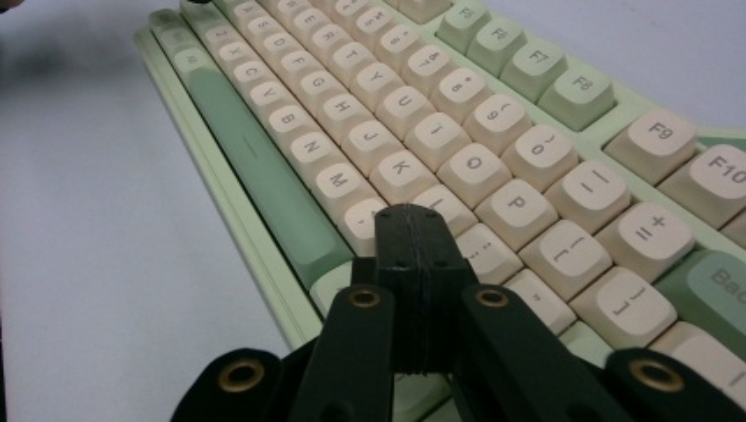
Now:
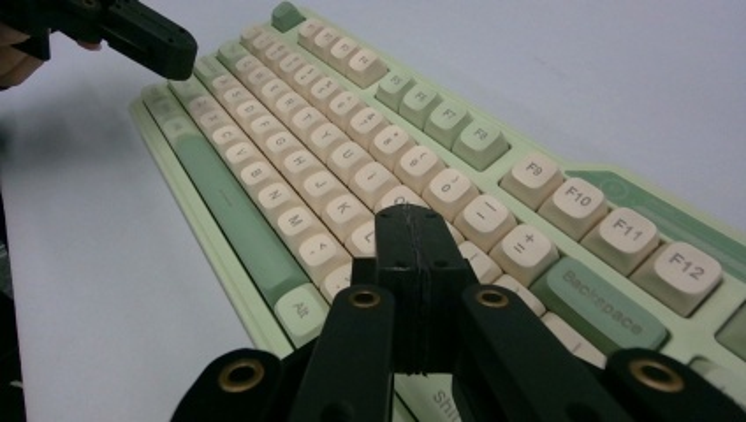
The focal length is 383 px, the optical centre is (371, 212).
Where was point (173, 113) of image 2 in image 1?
[186, 44]
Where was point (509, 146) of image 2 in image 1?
[615, 102]
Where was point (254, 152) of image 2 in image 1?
[284, 93]
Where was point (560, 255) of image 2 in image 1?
[694, 246]
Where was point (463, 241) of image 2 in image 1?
[558, 220]
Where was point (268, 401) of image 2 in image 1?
on the gripper
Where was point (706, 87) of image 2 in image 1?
out of view
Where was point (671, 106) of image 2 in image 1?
out of view
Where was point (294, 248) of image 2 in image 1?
[338, 215]
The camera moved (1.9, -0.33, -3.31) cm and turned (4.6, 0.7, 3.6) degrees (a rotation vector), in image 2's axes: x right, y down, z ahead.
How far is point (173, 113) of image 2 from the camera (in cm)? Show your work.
In image 1: (186, 44)
Lens distortion: small
With the camera's turn undone = (186, 44) rotated by (-4.6, -0.7, -3.6) degrees = (177, 90)
Shift in y = 90 − 113 = -23 px
Pixels from centre = 90 − 212 = -122 px
Depth = (focal length × move down − pixels from centre × move ahead) ÷ shift = (383 × (-0.33) − (-122) × (-3.31)) ÷ (-23) = (-126.39 − 403.82) ÷ (-23) = -530.21 ÷ (-23) = 23.1 cm
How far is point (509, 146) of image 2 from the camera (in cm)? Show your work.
In image 1: (615, 102)
Lens distortion: small
With the camera's turn undone = (615, 102) rotated by (-4.6, -0.7, -3.6) degrees = (597, 121)
Shift in x = 597 − 509 = 88 px
Pixels from centre = 597 − 371 = 226 px
Depth = (focal length × move right − pixels from centre × move ahead) ÷ shift = (383 × 1.9 − 226 × (-3.31)) ÷ 88 = (727.7 − (-748.06)) ÷ 88 = 1475.76 ÷ 88 = 16.8 cm
